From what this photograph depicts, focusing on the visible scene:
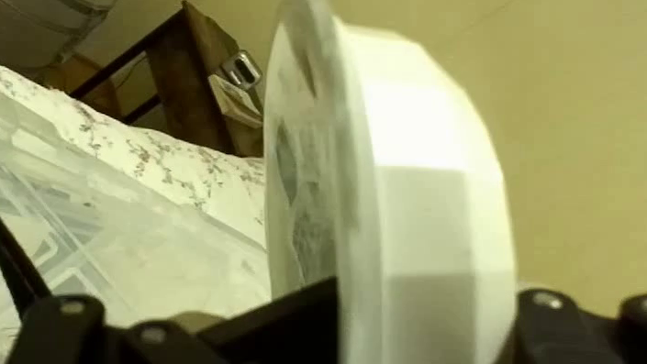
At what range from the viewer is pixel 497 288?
0.381 feet

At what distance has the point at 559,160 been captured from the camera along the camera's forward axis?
179.1cm

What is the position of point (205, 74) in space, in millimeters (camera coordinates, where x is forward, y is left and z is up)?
(1590, 283, 259)

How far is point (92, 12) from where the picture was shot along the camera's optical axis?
1.65 meters

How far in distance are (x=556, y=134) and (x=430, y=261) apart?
1.80m

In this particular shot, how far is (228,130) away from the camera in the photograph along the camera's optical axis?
148.9 centimetres

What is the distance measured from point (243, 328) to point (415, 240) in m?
0.03

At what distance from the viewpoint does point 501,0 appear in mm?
1938

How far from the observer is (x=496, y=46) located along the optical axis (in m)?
1.92

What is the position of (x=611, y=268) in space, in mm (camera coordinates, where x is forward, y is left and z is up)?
(1684, -684, -207)

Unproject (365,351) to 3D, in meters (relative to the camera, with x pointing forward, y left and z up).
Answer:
(0.107, -0.006, -0.027)

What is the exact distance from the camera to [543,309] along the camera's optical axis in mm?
121

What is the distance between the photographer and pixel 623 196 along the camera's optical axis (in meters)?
1.70

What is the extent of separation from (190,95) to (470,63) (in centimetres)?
82.2

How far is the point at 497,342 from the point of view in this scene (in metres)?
0.11

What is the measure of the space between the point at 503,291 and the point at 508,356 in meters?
0.01

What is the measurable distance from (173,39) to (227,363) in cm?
171.5
